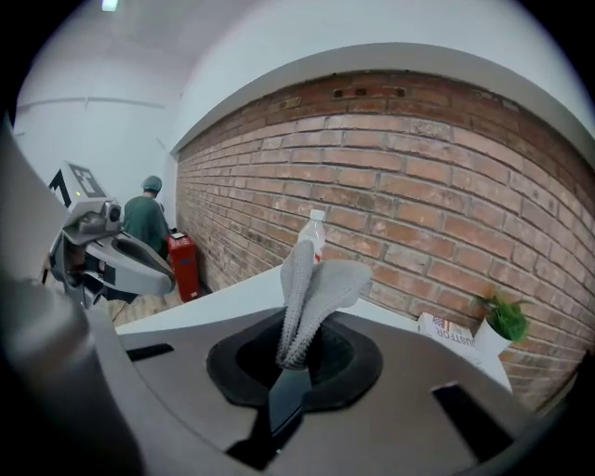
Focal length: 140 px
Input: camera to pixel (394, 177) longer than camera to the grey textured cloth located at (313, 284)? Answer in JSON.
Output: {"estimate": true}
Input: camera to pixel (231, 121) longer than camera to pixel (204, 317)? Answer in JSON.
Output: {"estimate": true}
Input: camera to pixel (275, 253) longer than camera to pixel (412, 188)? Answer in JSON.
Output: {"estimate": true}
